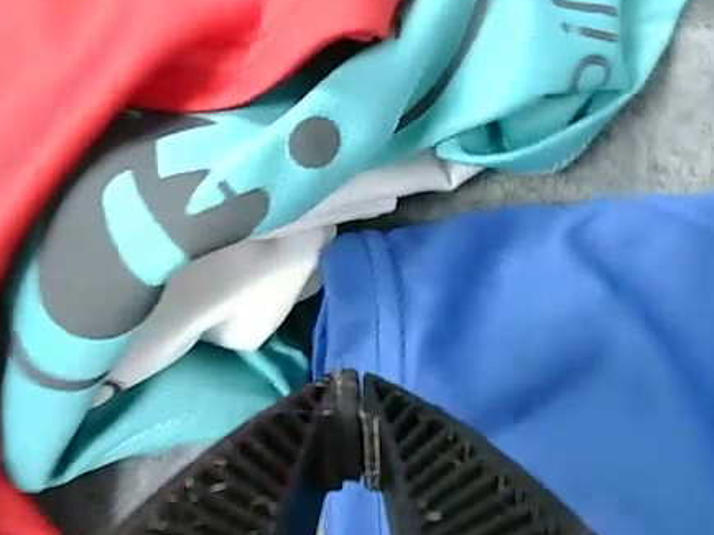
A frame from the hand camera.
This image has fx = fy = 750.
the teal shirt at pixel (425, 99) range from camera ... 6.5 inches.
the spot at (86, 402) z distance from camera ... 6.1 inches.
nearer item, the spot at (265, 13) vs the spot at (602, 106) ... The spot at (265, 13).
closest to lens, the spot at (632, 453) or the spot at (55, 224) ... The spot at (55, 224).
